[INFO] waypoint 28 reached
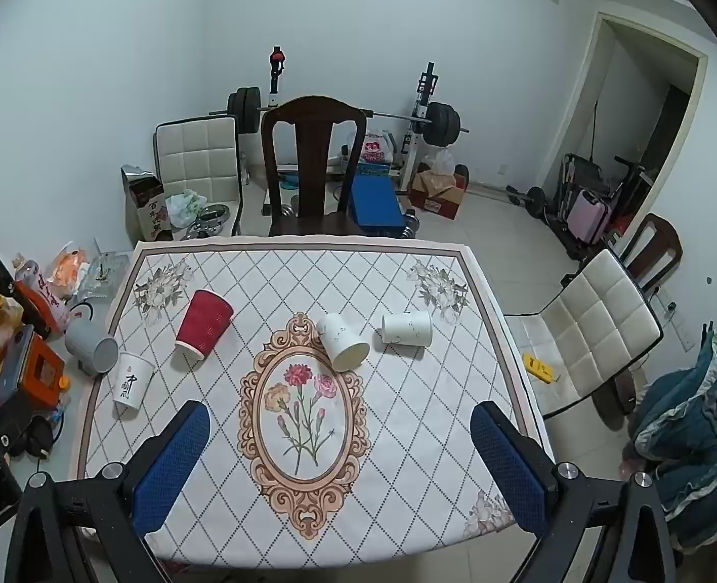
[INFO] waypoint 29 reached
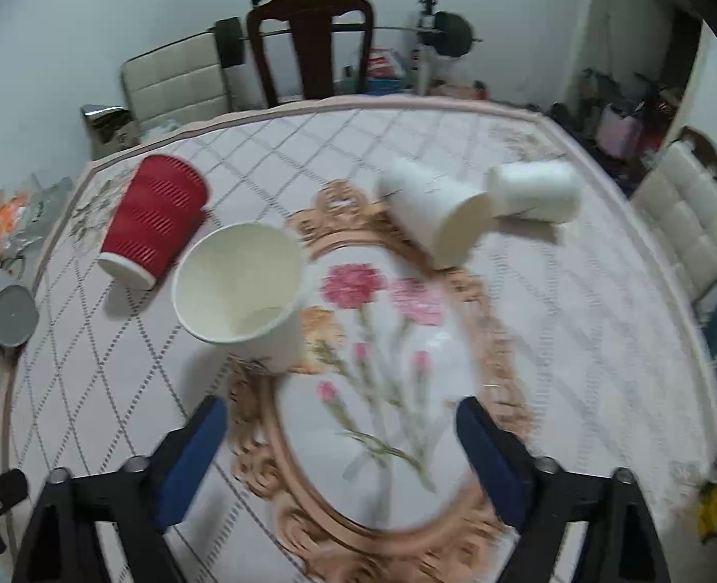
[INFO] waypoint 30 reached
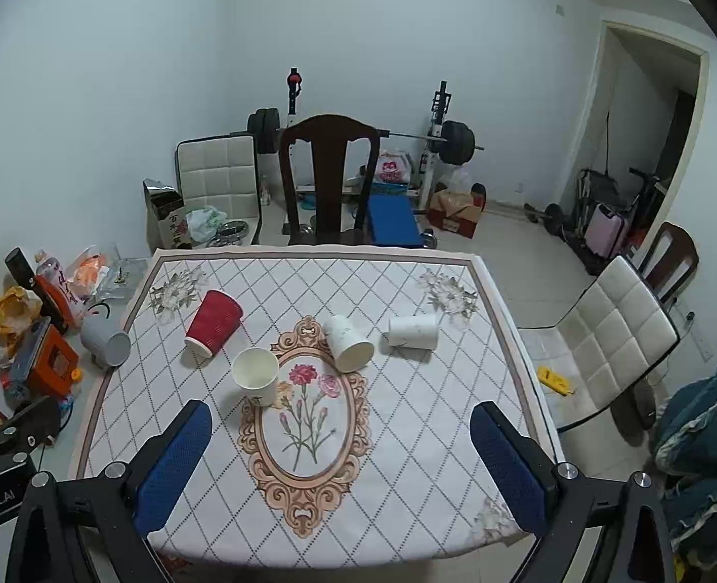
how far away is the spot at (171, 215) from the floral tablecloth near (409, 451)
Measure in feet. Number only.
3.7

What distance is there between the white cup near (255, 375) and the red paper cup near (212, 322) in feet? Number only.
0.4

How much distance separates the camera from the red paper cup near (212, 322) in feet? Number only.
1.7

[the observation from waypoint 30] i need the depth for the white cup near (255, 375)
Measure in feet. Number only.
1.5

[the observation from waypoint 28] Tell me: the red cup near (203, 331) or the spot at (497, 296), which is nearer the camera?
red cup near (203, 331)

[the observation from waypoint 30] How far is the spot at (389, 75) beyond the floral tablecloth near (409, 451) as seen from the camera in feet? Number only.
4.5

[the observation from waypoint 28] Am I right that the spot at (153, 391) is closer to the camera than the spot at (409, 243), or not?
Yes.

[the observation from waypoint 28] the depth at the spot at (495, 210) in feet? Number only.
8.2

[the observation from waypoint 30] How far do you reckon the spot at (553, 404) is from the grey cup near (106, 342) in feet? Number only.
3.9

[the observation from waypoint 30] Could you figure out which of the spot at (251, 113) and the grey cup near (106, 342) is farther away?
spot at (251, 113)

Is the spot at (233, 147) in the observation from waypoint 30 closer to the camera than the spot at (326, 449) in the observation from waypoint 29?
No.

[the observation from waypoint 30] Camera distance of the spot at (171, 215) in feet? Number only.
3.3

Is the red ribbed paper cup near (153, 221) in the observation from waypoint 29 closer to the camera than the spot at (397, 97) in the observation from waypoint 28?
Yes.

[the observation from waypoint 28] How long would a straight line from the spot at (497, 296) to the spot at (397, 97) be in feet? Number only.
5.1

